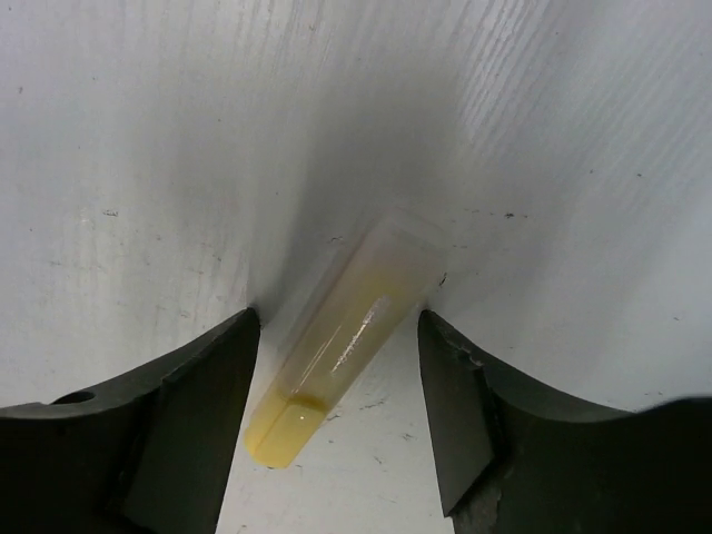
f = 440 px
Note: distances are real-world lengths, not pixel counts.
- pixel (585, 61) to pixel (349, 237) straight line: 76 mm
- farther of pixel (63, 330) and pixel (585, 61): pixel (63, 330)
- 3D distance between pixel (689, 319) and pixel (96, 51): 200 mm
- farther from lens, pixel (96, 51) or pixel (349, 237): pixel (349, 237)
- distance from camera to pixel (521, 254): 137 mm
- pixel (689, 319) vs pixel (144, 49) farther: pixel (689, 319)
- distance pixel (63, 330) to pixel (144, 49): 104 mm
